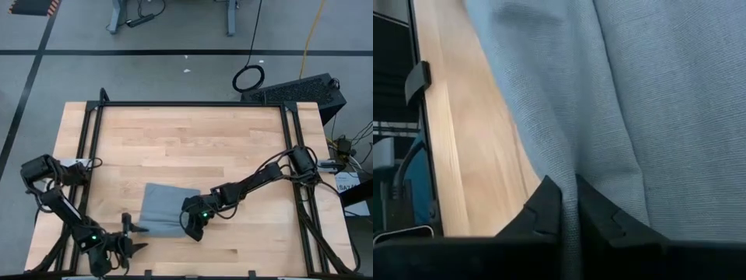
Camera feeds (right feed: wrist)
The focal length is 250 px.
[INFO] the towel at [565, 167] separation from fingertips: 1.5 cm
